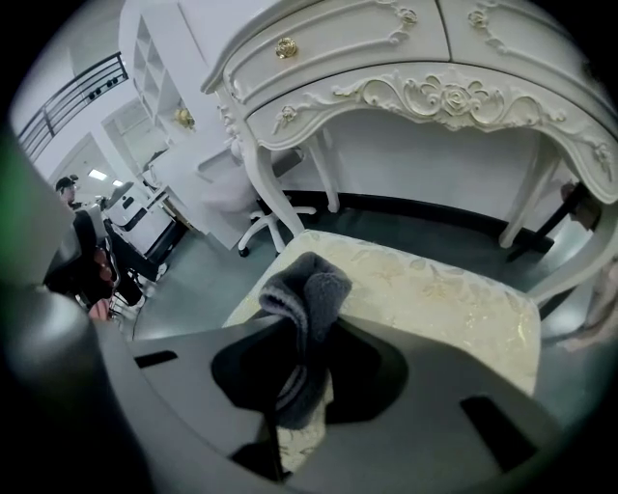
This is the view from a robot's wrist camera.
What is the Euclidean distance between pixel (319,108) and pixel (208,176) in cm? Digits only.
85.0
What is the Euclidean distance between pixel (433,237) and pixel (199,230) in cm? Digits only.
197.9
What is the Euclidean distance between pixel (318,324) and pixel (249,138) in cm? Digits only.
42.8
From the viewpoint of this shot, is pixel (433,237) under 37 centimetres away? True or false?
false
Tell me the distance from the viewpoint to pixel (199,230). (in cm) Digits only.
135.5
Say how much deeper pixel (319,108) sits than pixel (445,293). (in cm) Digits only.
8.3
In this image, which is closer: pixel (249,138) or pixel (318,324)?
pixel (318,324)
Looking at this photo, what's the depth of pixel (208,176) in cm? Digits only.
71.2
